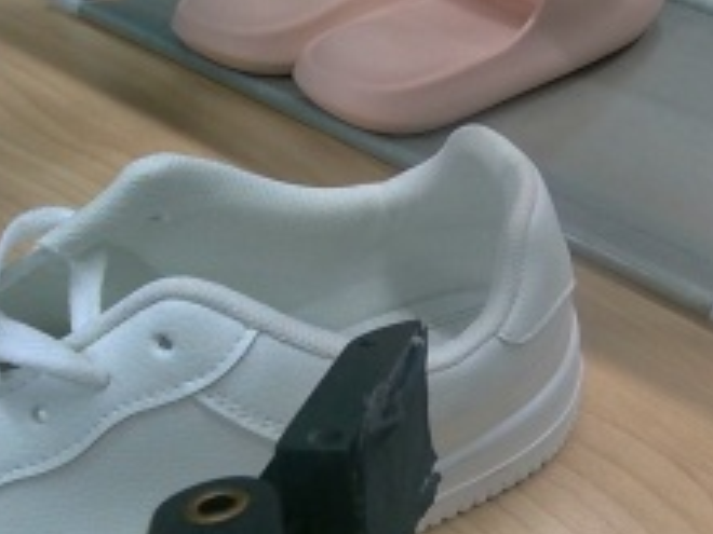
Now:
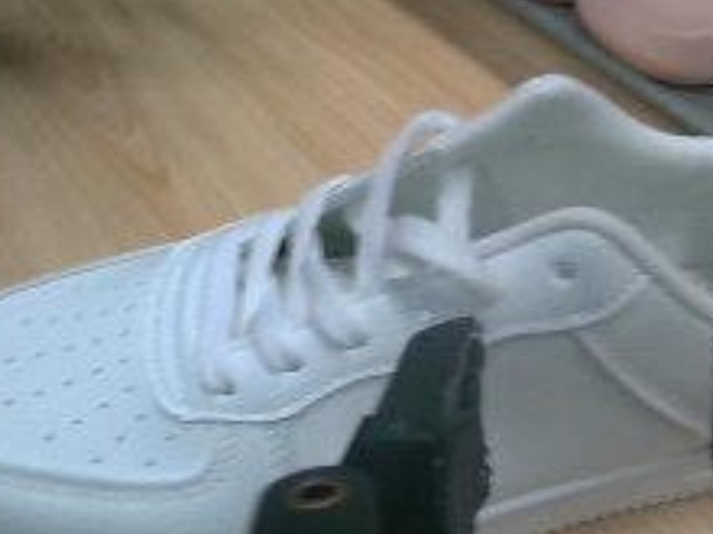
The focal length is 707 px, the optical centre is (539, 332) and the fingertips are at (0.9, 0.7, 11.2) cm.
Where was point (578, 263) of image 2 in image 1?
[177, 332]
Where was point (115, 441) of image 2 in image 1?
out of view
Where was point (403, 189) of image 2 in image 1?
[25, 290]
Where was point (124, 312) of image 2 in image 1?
out of view
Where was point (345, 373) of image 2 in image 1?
out of view
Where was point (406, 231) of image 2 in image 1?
out of view
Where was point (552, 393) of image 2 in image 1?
[194, 462]
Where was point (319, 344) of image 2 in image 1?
out of view
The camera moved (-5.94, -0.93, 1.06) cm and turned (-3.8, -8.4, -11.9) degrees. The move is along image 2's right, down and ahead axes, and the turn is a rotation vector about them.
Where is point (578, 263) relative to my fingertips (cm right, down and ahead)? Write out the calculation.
Same point in image 1: (177, 332)
Lens distortion: small
With the camera's turn undone = (177, 332) rotated by (3.8, 8.4, 11.9) degrees = (309, 226)
Parallax in x = 309 - 578 = -269 px
Pixels from centre = 309 - 539 = -230 px
Depth = (focal length × move right - pixels from centre × move ahead) / parallax = (707 × (-5.94) - (-230) × 1.06) / (-269) = (-4199.58 - (-243.8)) / (-269) = -3955.78 / (-269) = 14.7 cm
Right of the camera = (x - centre x) × depth / focal length = (578 - 539) × 14.7 / 707 = 0.8 cm
Down from the camera = (y - centre y) × depth / focal length = (263 - 332) × 14.7 / 707 = -1.4 cm
From the fingertips = (right, down, depth) - fingertips = (0.8, -1.4, 14.7) - (0.9, 0.7, 11.2) = (-0.1, -2.1, 3.5) cm
Is that point where the fingertips would close? no
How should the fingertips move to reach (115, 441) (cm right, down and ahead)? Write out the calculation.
Same point in image 1: out of view, so can't triangulate
Estimated depth ≈ 16.1 cm
Right of the camera = (x - centre x) × depth / focal length = (115 - 539) × 16.1 / 707 = -9.7 cm
Down from the camera = (y - centre y) × depth / focal length = (441 - 332) × 16.1 / 707 = 2.5 cm
From the fingertips = (right, down, depth) - fingertips = (-9.7, 2.5, 16.1) - (0.9, 0.7, 11.2) = (-10.6, 1.8, 4.9) cm
Is that point where the fingertips would close? no
